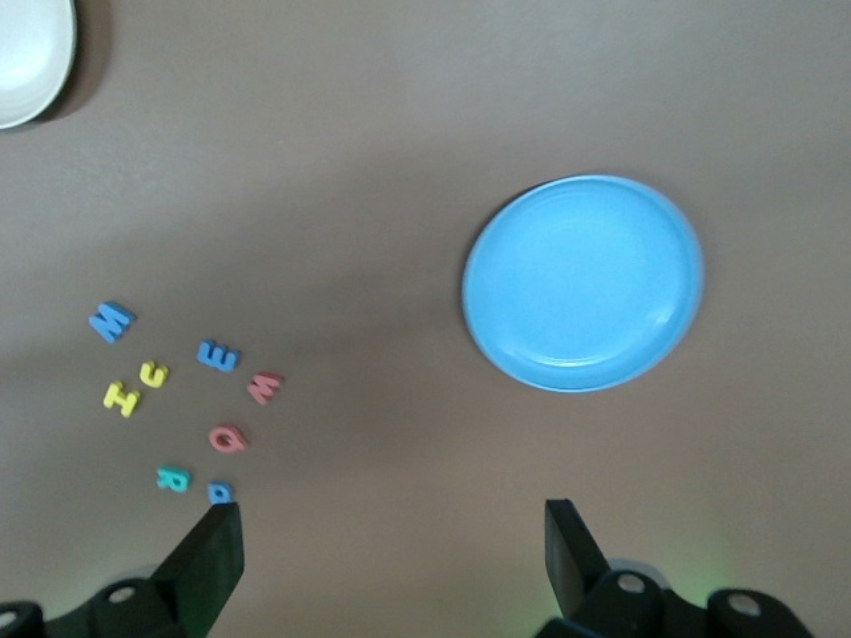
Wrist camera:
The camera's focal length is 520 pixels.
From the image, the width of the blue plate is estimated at 201 mm.
